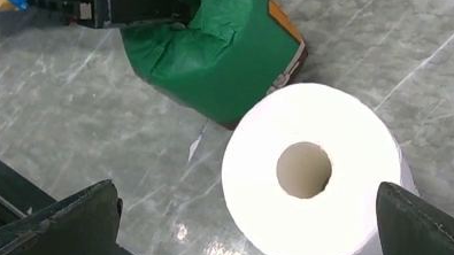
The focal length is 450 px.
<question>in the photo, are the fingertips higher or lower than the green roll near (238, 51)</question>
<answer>Lower</answer>
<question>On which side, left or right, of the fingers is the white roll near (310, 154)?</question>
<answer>Right</answer>
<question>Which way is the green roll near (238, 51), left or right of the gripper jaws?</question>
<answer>Left</answer>
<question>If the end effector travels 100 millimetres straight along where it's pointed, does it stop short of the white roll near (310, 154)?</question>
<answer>No</answer>
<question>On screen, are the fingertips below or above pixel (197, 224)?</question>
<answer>Above</answer>
